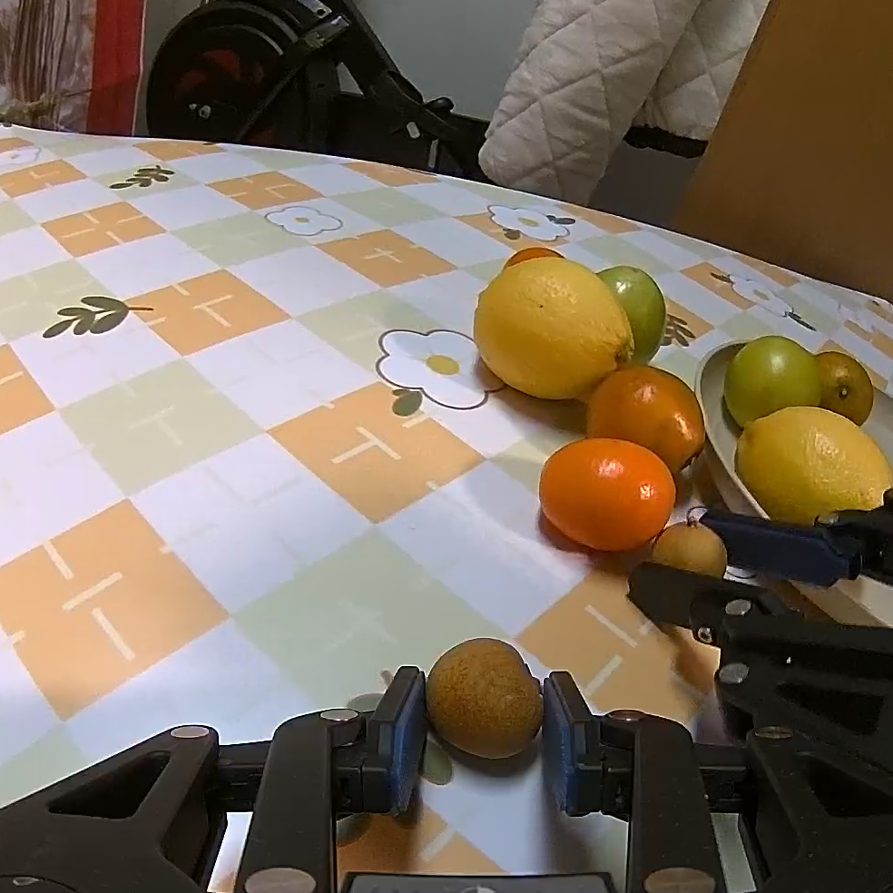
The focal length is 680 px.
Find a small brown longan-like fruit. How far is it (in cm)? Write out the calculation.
Position in the image: (485, 711)
Endpoints: (484, 638), (484, 760)
Span in the image = 760 - 638 = 122 px
True span: about 2.8 cm
Depth = focal length * true span / span in the image = 680 * 2.8 / 122 = 15.6 cm
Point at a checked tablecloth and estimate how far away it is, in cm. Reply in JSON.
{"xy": [133, 421], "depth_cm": 21.0}
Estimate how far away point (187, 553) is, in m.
0.183
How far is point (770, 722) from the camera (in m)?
0.129
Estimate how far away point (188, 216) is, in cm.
31.9
